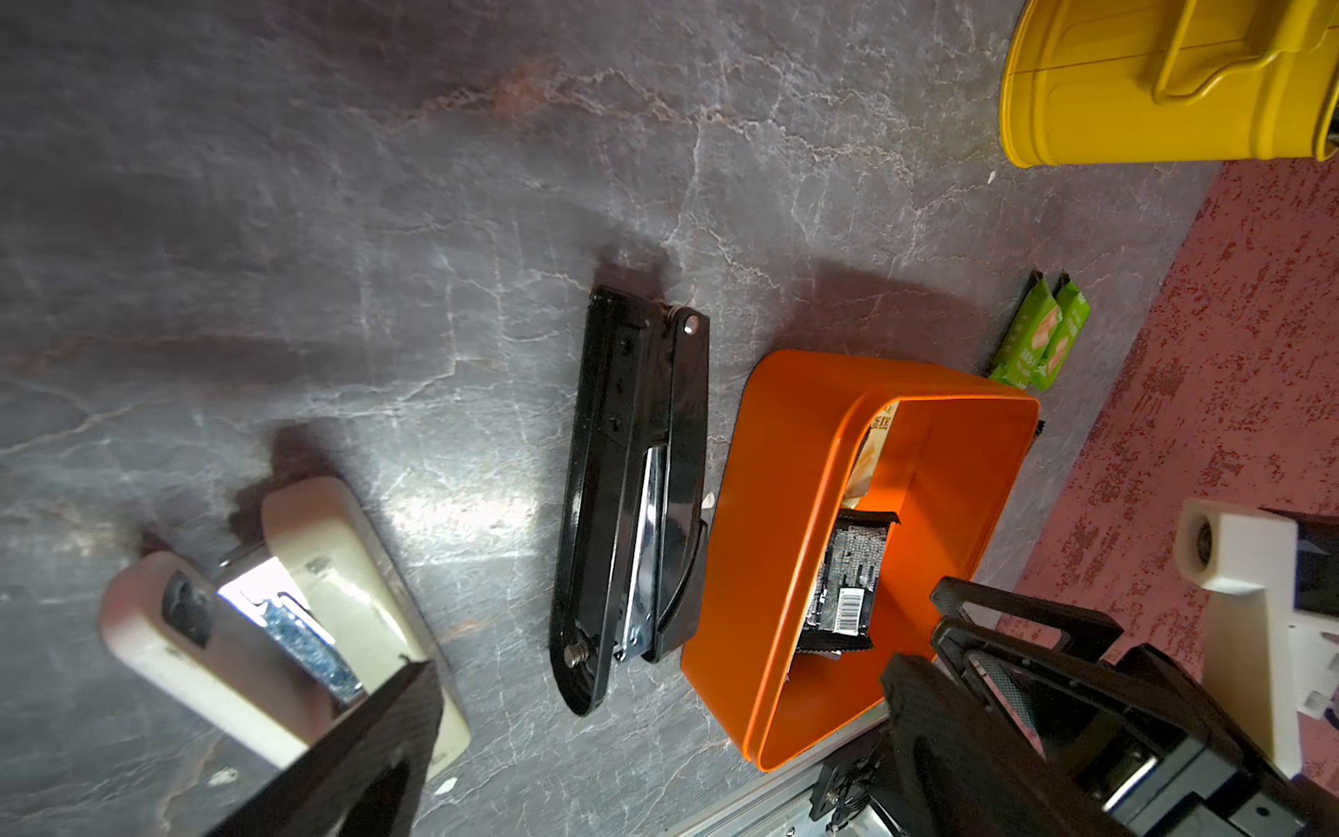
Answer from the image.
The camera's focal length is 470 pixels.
Considering only the image's vertical axis, the way the green packet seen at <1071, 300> lies from the yellow pen bucket seen at <1132, 79> is down.
Looking at the image, the long black metal stapler is positioned relative to the yellow pen bucket seen at <1132, 79> in this vertical direction: down.
Since the green packet won't move, the long black metal stapler must go to the right in the image to meet it.
Pushing the long black metal stapler to the green packet moves it, in depth from the camera, farther
